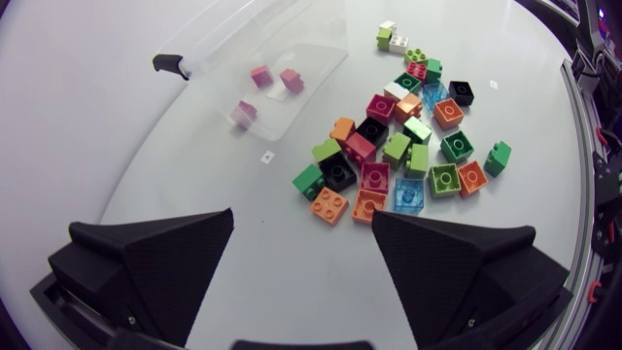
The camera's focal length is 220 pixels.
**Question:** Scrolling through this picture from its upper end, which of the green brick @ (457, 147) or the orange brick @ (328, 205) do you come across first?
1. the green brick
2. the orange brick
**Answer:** 1

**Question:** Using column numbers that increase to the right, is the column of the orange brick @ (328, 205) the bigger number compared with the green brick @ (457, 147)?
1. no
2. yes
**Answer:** 1

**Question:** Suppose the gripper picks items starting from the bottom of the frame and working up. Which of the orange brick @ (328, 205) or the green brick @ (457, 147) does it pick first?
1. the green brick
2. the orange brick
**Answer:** 2

